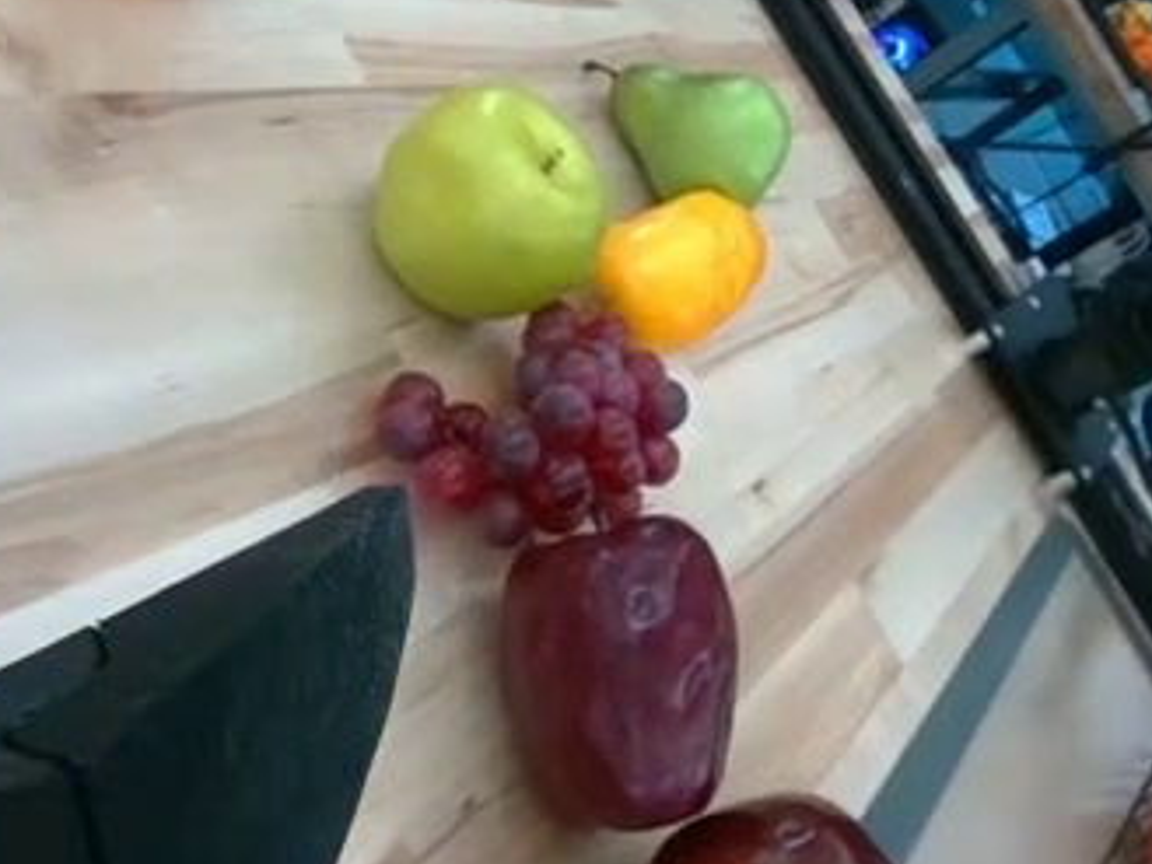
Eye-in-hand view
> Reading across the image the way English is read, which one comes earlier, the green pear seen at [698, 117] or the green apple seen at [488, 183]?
the green apple
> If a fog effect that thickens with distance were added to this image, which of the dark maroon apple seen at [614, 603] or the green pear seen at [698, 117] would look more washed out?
the green pear
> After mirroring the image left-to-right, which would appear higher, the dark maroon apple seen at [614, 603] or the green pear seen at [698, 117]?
the green pear
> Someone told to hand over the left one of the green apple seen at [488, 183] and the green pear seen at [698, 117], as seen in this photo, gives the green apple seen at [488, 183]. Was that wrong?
no
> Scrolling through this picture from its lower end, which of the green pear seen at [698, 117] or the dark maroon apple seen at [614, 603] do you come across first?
the dark maroon apple
